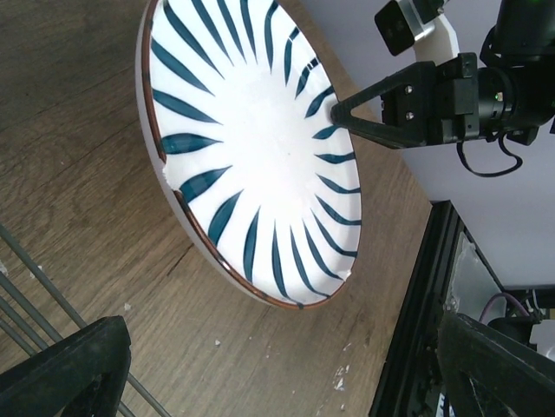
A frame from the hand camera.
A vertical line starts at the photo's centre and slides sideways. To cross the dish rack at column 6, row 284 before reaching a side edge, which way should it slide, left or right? Left
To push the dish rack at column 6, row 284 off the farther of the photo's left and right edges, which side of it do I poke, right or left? Left
